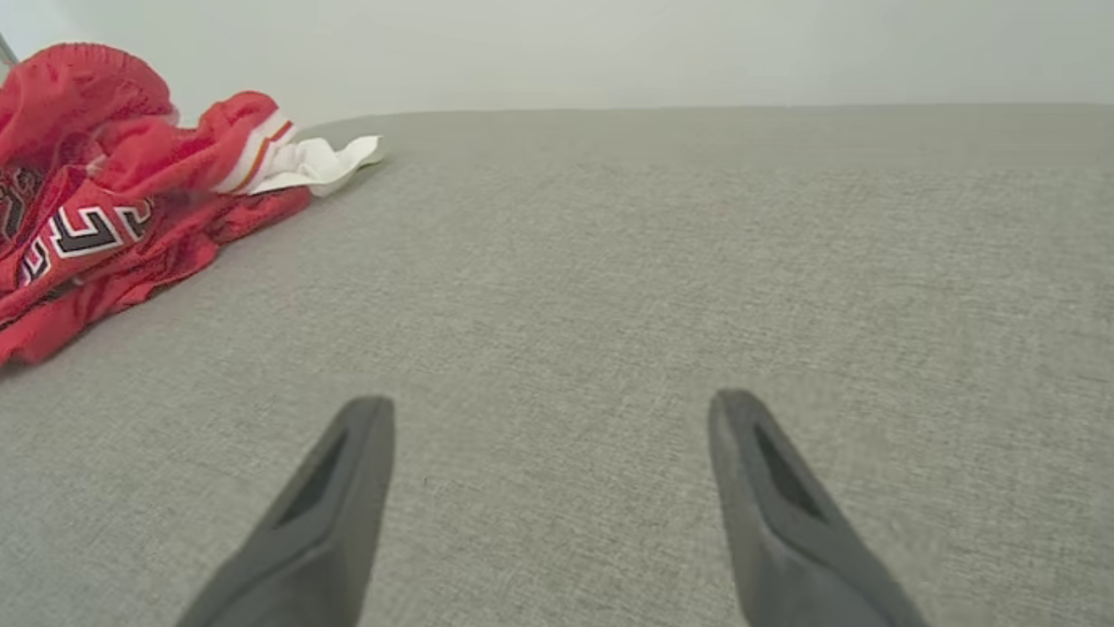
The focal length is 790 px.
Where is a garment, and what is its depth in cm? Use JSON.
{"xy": [63, 199], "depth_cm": 37.4}
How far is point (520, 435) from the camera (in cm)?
23.8
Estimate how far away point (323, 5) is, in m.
0.731
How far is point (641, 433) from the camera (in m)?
0.224
